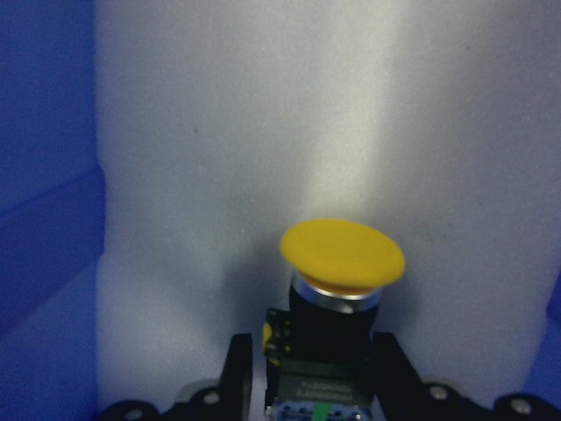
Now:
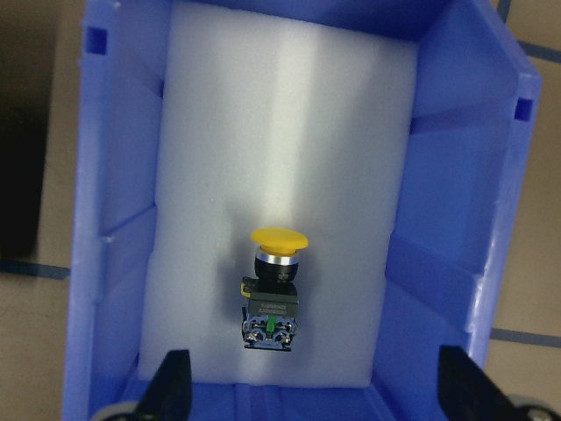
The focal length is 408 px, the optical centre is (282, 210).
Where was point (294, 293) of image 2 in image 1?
[368, 359]
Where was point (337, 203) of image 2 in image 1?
[467, 171]
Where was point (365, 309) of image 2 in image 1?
[497, 366]
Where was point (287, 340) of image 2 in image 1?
out of view
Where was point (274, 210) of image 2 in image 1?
[332, 184]
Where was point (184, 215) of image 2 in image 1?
[156, 189]
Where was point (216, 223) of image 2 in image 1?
[218, 205]
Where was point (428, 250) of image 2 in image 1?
out of view
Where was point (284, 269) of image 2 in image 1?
[348, 319]
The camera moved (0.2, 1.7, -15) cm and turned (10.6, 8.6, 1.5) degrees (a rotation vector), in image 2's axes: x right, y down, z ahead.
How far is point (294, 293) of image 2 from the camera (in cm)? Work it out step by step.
Match in image 1: (368, 359)
Lens distortion: small
Corrected for the turn = (368, 359) rotated by (-10.6, -8.6, -1.5) degrees = (315, 446)
Shift in y = 446 − 293 = 153 px
Pixels from centre = 446 − 210 = 236 px
Depth = (focal length × move down − pixels from centre × move ahead) ÷ shift = (408 × 1.7 − 236 × (-15)) ÷ 153 = (693.6 − (-3540)) ÷ 153 = 4233.6 ÷ 153 = 27.7 cm
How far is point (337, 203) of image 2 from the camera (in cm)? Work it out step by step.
Match in image 1: (467, 171)
Lens distortion: small
Corrected for the turn = (467, 171) rotated by (-10.6, -8.6, -1.5) degrees = (397, 243)
Shift in x = 397 − 337 = 60 px
Pixels from centre = 397 − 282 = 115 px
Depth = (focal length × move right − pixels from centre × move ahead) ÷ shift = (408 × 0.2 − 115 × (-15)) ÷ 60 = (81.6 − (-1725)) ÷ 60 = 1806.6 ÷ 60 = 30.1 cm
